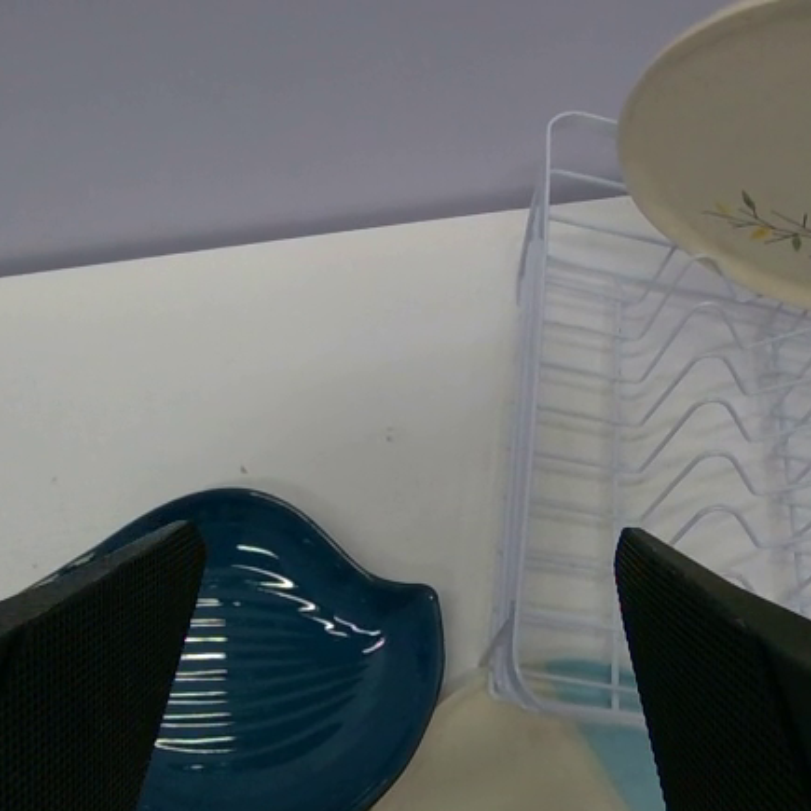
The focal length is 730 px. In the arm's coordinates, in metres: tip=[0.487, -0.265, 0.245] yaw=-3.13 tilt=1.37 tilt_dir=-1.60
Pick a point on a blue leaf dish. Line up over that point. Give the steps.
Blue leaf dish: at (306, 690)
Where the gripper would land: (329, 699)
Gap right in the image: about -0.011 m
Gap up in the image: about 0.004 m
Image right, in the arm's axes = (cos(yaw), sin(yaw)) = (cos(-3.13), sin(-3.13)) = (-1.000, -0.012)
Image up, in the arm's axes = (-sin(yaw), cos(yaw)) = (0.012, -1.000)
Move = gap right * image right + gap up * image up = -0.011 * (-1.000, -0.012) + 0.004 * (0.012, -1.000) = (0.011, -0.004) m
Goal = tip + move = (0.487, -0.265) + (0.011, -0.004) = (0.498, -0.269) m
Distance to move = sqrt(0.011^2 + (-0.004)^2) = 0.012 m
Already lined up (within 0.02 m)? 0.012 < 0.02, so yes
